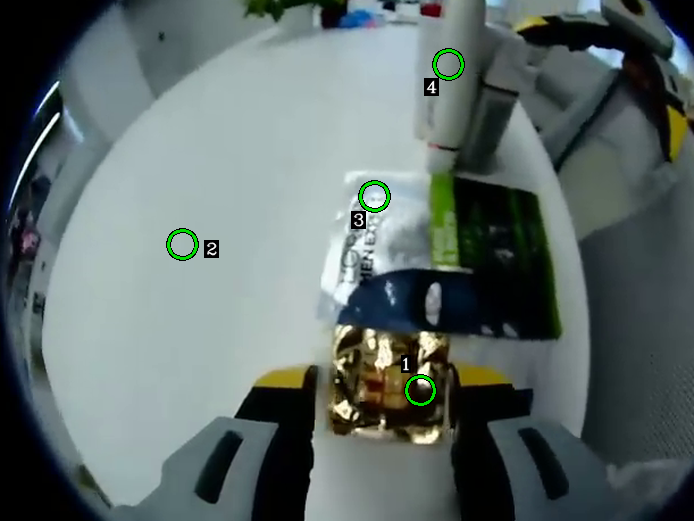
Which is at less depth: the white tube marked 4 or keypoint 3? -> the white tube marked 4
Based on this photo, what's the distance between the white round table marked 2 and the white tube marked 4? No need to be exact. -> 238 millimetres
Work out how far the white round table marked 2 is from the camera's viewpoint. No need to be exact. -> 181 millimetres
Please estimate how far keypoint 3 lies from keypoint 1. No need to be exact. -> 131 millimetres
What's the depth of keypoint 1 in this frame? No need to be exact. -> 112 millimetres
